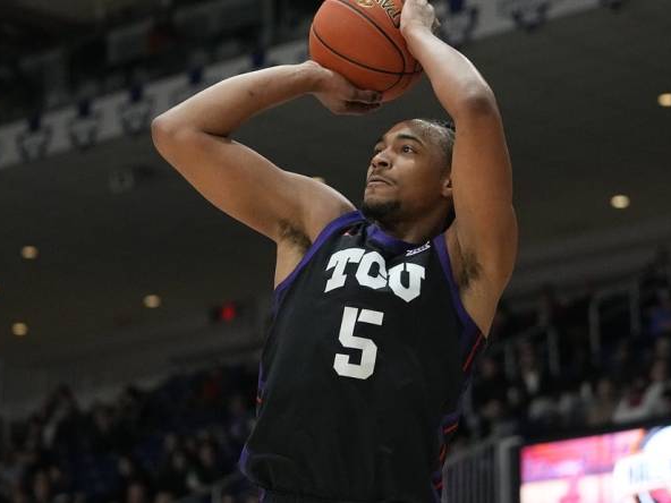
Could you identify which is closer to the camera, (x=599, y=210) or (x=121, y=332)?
(x=599, y=210)

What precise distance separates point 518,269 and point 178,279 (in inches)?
188

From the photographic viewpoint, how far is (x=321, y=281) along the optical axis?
10.9 ft

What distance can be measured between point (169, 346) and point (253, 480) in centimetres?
2026

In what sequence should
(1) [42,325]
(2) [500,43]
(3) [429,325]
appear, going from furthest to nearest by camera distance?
1. (1) [42,325]
2. (2) [500,43]
3. (3) [429,325]

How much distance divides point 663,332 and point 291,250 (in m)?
10.8

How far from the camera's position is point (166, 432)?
1804cm

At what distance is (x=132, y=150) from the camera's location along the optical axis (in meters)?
15.8

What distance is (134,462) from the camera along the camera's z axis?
52.2 feet

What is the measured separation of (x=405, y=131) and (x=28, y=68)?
13.8 metres

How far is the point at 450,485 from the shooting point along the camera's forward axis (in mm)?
11697

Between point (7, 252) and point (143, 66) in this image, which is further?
point (7, 252)

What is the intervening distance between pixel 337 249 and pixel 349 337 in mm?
264

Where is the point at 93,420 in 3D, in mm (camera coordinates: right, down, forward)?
(-3049, 2136, 18691)

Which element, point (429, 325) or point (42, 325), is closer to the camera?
point (429, 325)

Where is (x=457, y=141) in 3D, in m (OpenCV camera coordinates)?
(0.27, -0.25, 3.28)

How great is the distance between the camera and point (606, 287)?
61.4 ft

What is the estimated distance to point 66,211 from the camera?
58.6 ft

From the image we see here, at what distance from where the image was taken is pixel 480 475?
11.6 meters

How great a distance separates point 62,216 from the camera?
18042mm

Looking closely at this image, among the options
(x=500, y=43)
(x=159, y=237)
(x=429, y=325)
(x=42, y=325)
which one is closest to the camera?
(x=429, y=325)

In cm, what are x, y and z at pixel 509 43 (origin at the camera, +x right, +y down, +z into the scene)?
(154, -184, 1301)

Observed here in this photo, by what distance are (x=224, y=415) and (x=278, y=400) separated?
14.5 meters
